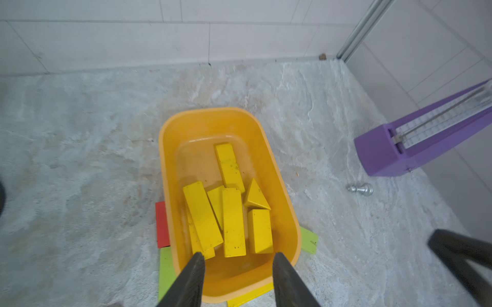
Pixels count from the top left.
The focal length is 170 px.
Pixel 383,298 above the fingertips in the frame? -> No.
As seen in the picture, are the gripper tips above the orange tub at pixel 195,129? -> No.
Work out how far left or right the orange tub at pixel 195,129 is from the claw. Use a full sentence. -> Seen from the wrist camera, the orange tub at pixel 195,129 is offset from the fingertips by 7.4 centimeters left.
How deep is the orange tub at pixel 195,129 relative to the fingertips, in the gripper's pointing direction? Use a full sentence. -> Counting only the direction the gripper points, the orange tub at pixel 195,129 is ahead of the jaw tips by 22.1 centimeters.
